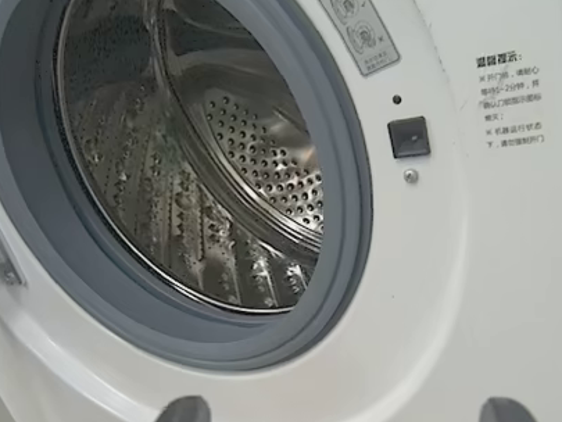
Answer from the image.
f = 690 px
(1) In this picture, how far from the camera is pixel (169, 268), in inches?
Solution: 25.4 in.
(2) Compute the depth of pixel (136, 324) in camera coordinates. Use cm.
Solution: 56.3 cm.
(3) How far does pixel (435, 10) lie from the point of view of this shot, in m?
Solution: 0.335 m.
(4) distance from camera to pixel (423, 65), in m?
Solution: 0.364 m.
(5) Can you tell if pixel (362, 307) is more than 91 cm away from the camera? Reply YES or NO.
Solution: NO.
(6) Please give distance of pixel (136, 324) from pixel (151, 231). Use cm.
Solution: 13.3 cm.
